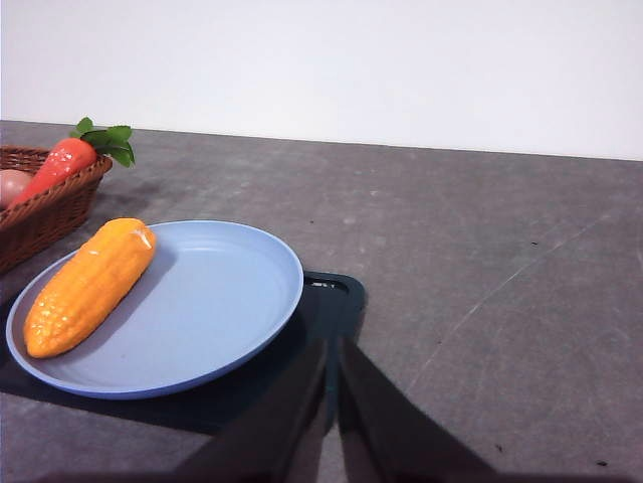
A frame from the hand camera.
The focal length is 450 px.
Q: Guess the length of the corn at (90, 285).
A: Around 0.128 m long.
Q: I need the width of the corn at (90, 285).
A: About 0.044 m.
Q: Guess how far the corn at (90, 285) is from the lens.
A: It's 0.308 m away.
